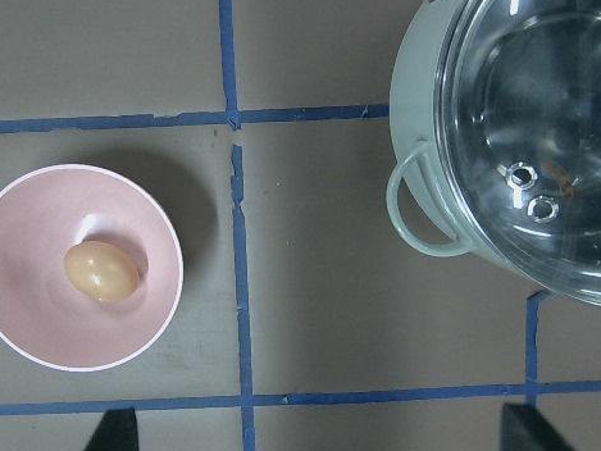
the bowl at <16, 315> offset from gripper (L/R): 20.3 centimetres left
the egg at <101, 270> offset from gripper (L/R): 14.0 centimetres left
the pot at <419, 67> offset from gripper (L/R): 8.1 centimetres right
the bowl at <16, 315> depth along approach from the fingertips: 27.6 centimetres
gripper advance needed to reach the pot at <419, 67>: 23.2 centimetres
the egg at <101, 270> depth value: 44.8 centimetres
